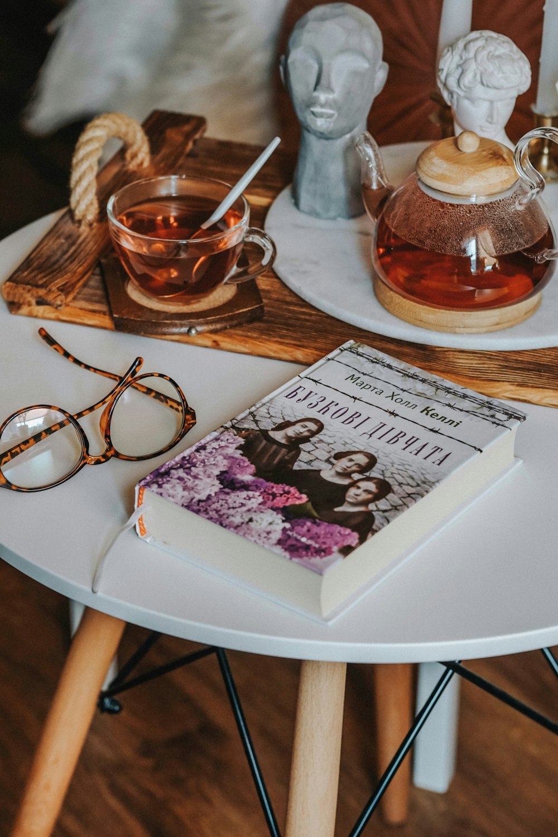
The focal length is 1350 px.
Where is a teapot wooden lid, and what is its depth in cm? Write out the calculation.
Location: (467, 166)
Endpoints: (417, 163), (514, 168)
Span in the image = √((514 − 417)² + (168 − 163)²) = 97 px
Physical span ≈ 6.4 cm
Distance = focal length × physical span ÷ span in the image = 1350 × 6.4 ÷ 97 = 89.1 cm
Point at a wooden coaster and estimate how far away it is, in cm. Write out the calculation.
Location: (452, 314)
Endpoints: (377, 299), (533, 313)
Span in the image = √((533 − 377)² + (313 − 299)²) = 157 px
Physical span ≈ 10.9 cm
Distance = focal length × physical span ÷ span in the image = 1350 × 10.9 ÷ 157 = 93.7 cm
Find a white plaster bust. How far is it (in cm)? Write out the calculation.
Location: (482, 82)
Endpoints: (481, 29), (486, 136)
Span in the image = √((486 − 481)² + (136 − 29)²) = 107 px
Physical span ≈ 7.9 cm
Distance = focal length × physical span ÷ span in the image = 1350 × 7.9 ÷ 107 = 99.7 cm
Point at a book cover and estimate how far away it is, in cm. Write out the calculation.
Location: (327, 478)
Endpoints: (150, 542), (518, 411)
Span in the image = √((518 − 150)² + (542 − 411)²) = 391 px
Physical span ≈ 23.0 cm
Distance = focal length × physical span ÷ span in the image = 1350 × 23.0 ÷ 391 = 79.4 cm
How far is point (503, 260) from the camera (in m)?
0.90
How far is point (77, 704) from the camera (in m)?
0.96
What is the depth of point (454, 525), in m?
0.81
